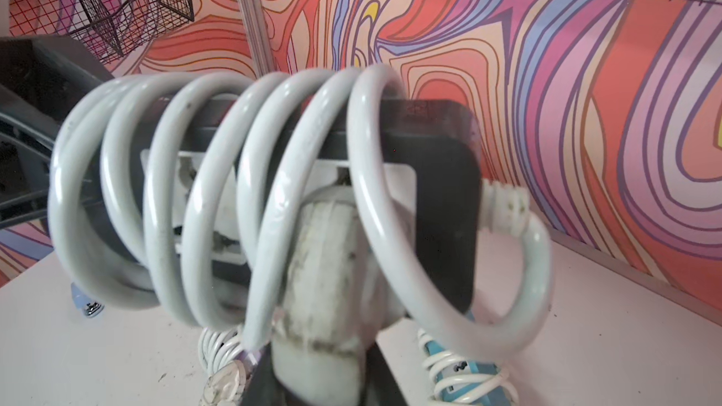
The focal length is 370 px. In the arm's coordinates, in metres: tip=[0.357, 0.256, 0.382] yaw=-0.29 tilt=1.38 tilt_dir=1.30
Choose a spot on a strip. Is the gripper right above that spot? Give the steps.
Strip: at (443, 161)
Spot straight below the gripper: (320, 360)
Error right in the picture ~ 0.031 m
Error up in the picture ~ 0.021 m
Picture right, in the arm's axes = (cos(yaw), sin(yaw)) = (cos(-0.29), sin(-0.29)) = (0.958, -0.286)
Picture up, in the arm's axes = (-sin(yaw), cos(yaw)) = (0.286, 0.958)
Move = error right * picture right + error up * picture up = 0.031 * (0.958, -0.286) + 0.021 * (0.286, 0.958) = (0.036, 0.011) m
Goal = tip + move = (0.357, 0.256) + (0.036, 0.011) = (0.393, 0.267) m
Length of the move = sqrt(0.036**2 + 0.011**2) = 0.038 m
Lined up (within 0.02 m)? 0.038 >= 0.02, so no
